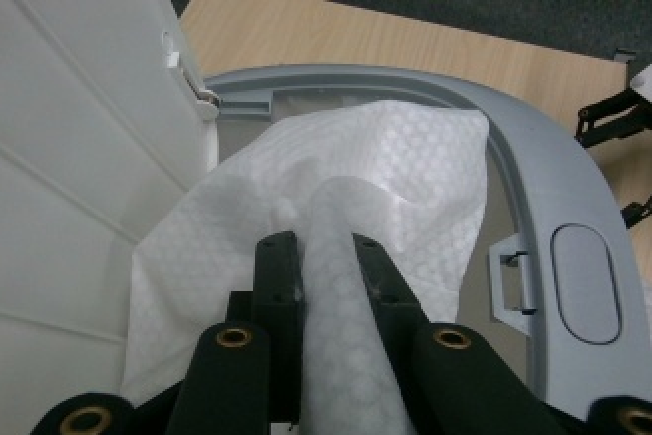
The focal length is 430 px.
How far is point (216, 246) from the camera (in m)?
0.144
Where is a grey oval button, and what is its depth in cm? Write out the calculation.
Location: (589, 310)
Endpoints: (575, 227), (595, 343)
Span in the image = sqrt((595 - 575)**2 + (343 - 227)**2) = 118 px
Physical span ~ 4.0 cm
Depth = focal length * physical span / span in the image = 430 * 4.0 / 118 = 14.6 cm
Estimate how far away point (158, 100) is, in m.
0.158
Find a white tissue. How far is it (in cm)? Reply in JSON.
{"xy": [393, 166], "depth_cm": 15.1}
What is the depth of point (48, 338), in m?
0.106
